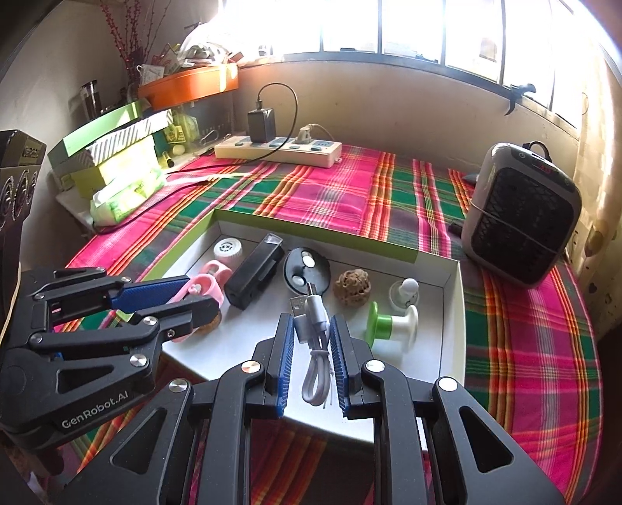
Work out how far the spot at pixel (492, 259) is from the camera's viewpoint. Measure in metres. Answer: 0.190
Work out how far the spot at pixel (434, 376) is from the camera's viewpoint. Measure in metres. Answer: 0.138
Work out how far the spot at pixel (300, 203) is from the camera's viewpoint. Measure in metres. Answer: 0.292
Work out how far the spot at pixel (150, 238) is from the camera's viewpoint. Measure in metres. Answer: 0.261
Work out how far the spot at pixel (219, 107) is from the camera's viewpoint. Measure in metres. Answer: 0.501
Work out how far the spot at pixel (324, 89) is from the camera's viewpoint. Measure in metres. Answer: 0.454
For this image, determine the depth of the spot at pixel (378, 107). Measure in metres. Answer: 0.437
